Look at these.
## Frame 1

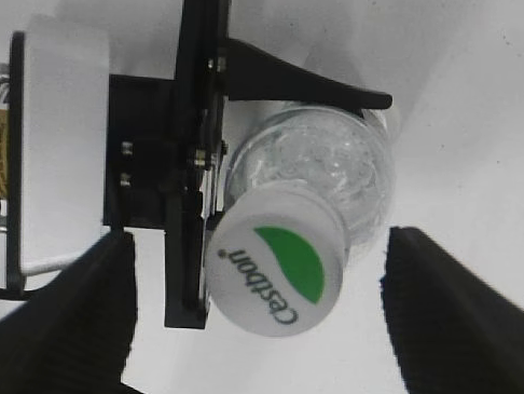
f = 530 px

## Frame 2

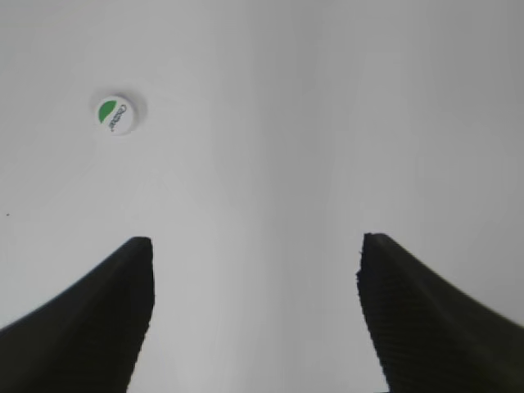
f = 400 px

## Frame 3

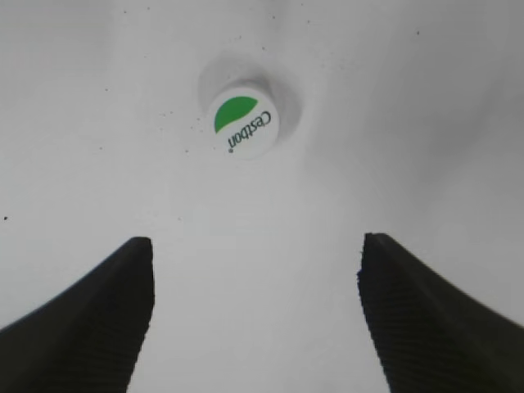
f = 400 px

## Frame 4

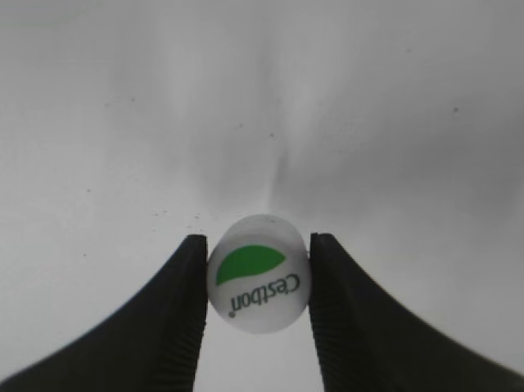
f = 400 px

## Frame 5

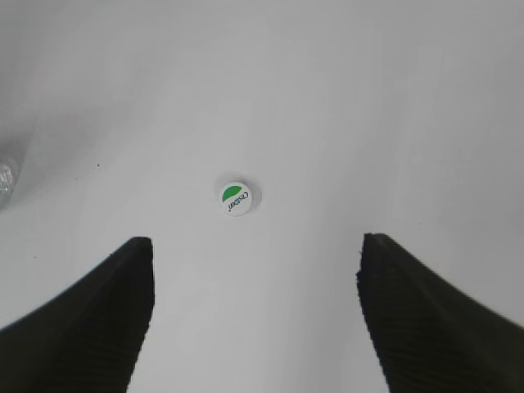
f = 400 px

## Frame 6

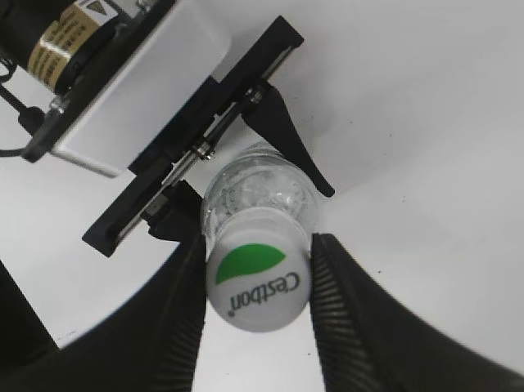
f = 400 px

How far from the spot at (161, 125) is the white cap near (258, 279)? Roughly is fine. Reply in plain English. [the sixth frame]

The straight-line distance between the white cap near (258, 279) and the spot at (161, 125) is 6 cm.

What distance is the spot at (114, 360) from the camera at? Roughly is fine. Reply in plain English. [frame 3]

Seen from the camera, the spot at (114, 360) lies at a depth of 9 cm.

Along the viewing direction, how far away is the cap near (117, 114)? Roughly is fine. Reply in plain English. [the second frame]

Seen from the camera, the cap near (117, 114) lies at a depth of 31 cm.

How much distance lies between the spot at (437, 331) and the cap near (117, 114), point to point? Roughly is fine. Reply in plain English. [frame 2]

Taking depth into account, the spot at (437, 331) and the cap near (117, 114) are 29 cm apart.

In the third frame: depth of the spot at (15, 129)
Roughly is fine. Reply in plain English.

The camera depth at the spot at (15, 129) is 17 cm.

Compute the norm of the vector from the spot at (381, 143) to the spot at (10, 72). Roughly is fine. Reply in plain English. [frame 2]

Measured point to point, the spot at (381, 143) and the spot at (10, 72) are 29 cm apart.

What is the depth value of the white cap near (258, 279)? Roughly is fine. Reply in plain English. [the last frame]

The camera sees the white cap near (258, 279) at a depth of 10 cm.

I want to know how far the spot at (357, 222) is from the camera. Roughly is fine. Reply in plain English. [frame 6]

From the look of it, the spot at (357, 222) is 28 cm from the camera.

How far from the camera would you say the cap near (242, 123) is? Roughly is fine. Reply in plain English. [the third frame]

From the look of it, the cap near (242, 123) is 15 cm from the camera.

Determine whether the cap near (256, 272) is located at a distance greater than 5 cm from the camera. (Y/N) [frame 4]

Y

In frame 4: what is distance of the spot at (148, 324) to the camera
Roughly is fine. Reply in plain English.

From where the picture was taken, the spot at (148, 324) is about 7 cm away.

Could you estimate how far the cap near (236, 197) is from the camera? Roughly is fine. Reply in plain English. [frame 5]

The estimated depth of the cap near (236, 197) from the camera is 35 cm.

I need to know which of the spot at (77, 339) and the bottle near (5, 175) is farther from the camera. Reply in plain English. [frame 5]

Of the spot at (77, 339) and the bottle near (5, 175), the more remote from the camera is the bottle near (5, 175).

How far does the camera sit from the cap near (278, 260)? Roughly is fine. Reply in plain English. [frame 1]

Relative to the camera, the cap near (278, 260) sits at a depth of 11 cm.

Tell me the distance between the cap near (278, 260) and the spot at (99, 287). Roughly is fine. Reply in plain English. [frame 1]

A string stretched from the cap near (278, 260) to the spot at (99, 287) would measure 3 cm.

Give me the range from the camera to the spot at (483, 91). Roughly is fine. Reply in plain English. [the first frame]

The distance between the lens and the spot at (483, 91) is 25 cm.

